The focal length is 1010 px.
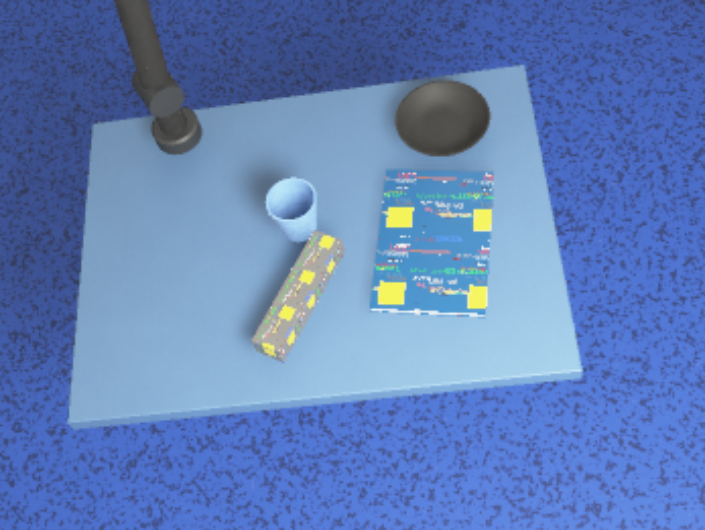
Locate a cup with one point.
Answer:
(293, 206)

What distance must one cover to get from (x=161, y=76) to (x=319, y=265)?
36.6cm

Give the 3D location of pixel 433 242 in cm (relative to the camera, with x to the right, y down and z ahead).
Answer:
(11.7, -3.2, 146.5)

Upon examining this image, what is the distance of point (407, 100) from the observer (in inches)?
62.06

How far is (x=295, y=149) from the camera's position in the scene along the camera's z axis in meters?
1.59

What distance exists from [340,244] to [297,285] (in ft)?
0.29

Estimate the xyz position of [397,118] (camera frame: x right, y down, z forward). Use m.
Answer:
(0.068, -0.225, 1.557)

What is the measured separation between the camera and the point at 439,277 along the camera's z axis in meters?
1.44

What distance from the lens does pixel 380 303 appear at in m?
1.43

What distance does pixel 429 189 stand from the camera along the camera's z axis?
1.51 meters

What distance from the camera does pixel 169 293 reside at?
1.49m

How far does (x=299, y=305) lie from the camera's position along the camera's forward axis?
4.634 ft

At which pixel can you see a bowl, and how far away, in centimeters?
(443, 118), 157.8 centimeters

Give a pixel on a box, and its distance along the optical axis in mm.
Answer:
[297, 295], 1421 mm

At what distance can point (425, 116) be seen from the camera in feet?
5.20
